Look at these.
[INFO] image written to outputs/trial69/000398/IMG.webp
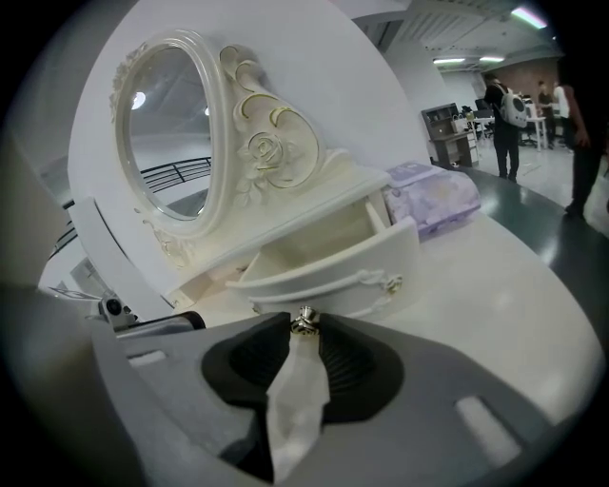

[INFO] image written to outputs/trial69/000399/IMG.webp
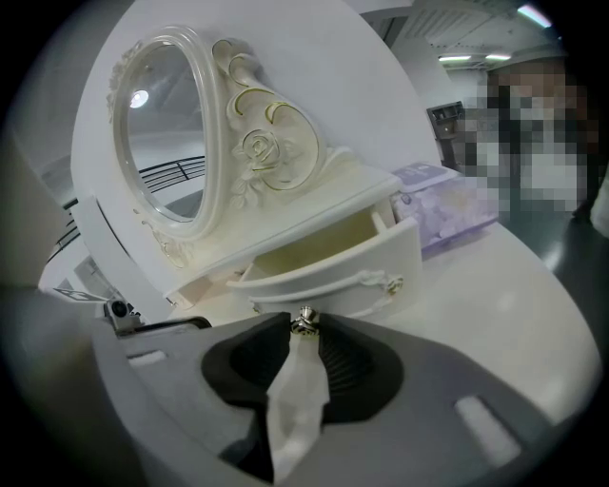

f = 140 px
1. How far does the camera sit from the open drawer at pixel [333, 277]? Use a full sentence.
Relative to the camera, the open drawer at pixel [333, 277] sits at a depth of 9.6 cm.
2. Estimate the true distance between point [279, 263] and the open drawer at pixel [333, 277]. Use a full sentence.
The distance separating point [279, 263] and the open drawer at pixel [333, 277] is roughly 9.2 cm.
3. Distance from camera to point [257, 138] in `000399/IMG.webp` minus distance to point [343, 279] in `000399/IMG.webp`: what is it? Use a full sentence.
The depth of point [257, 138] in `000399/IMG.webp` minus the depth of point [343, 279] in `000399/IMG.webp` comes out to 8.4 cm.
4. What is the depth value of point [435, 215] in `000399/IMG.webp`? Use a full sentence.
Judging by eye, point [435, 215] in `000399/IMG.webp` is 10.1 cm from the camera.
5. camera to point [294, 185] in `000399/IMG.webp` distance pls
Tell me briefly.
Point [294, 185] in `000399/IMG.webp` appears at a camera distance of 22.4 cm.
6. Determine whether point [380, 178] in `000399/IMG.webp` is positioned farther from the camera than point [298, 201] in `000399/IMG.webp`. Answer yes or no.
No.
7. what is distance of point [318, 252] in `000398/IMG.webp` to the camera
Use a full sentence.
The distance between the lens and point [318, 252] in `000398/IMG.webp` is 18.2 cm.
